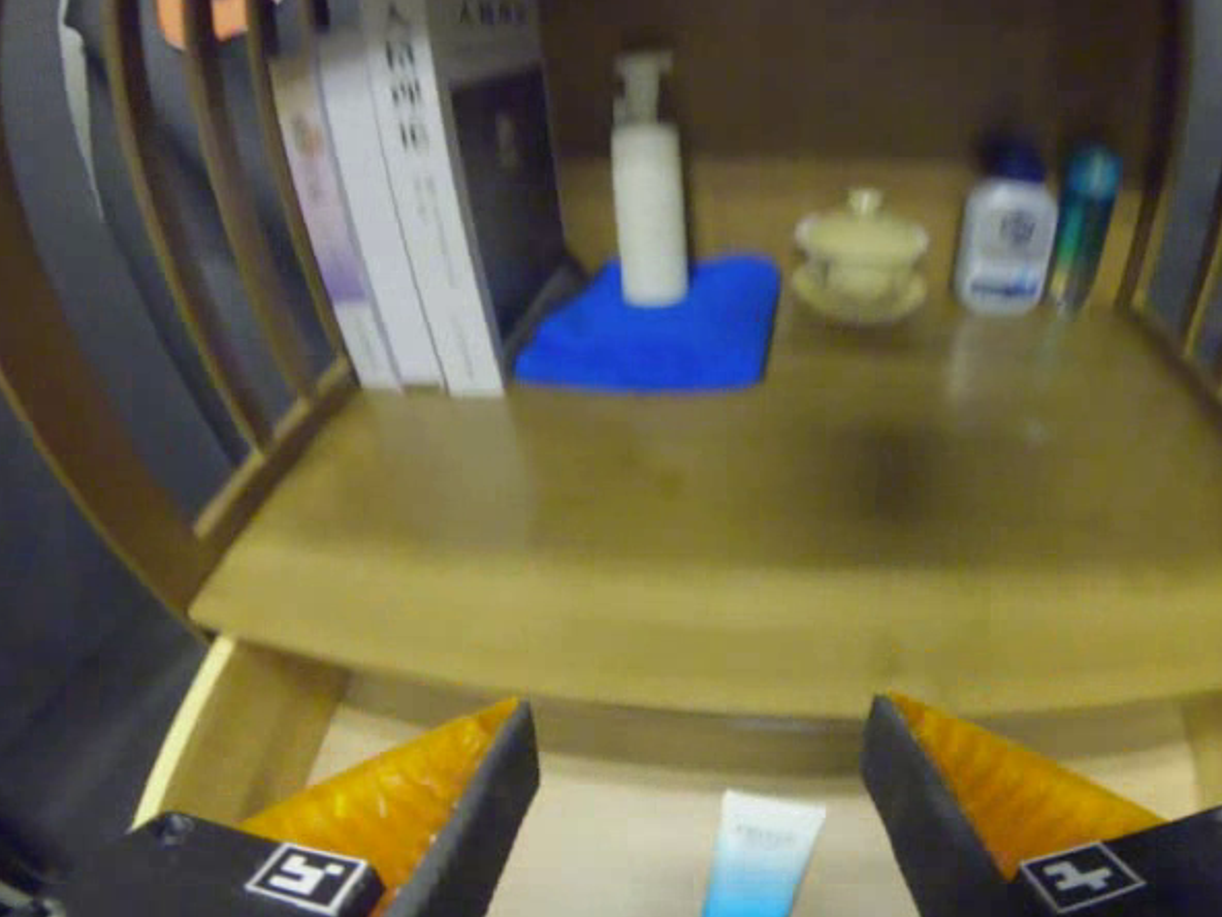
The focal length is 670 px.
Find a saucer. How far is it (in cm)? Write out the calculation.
Pixel: (863, 310)
Endpoints: (794, 290), (919, 303)
Size in the image = √((919 - 794)² + (303 - 290)²) = 126 px
True size ≈ 7.9 cm
Distance = focal length · true size / size in the image = 670 · 7.9 / 126 = 42.0 cm
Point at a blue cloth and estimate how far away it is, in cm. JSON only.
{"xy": [657, 325], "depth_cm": 38.3}
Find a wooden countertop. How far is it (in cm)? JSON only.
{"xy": [777, 542], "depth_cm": 25.8}
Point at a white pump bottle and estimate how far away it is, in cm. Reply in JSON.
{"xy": [649, 180], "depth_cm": 36.7}
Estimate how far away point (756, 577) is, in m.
0.243
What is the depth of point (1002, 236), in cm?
37.6
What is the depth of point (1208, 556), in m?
0.229
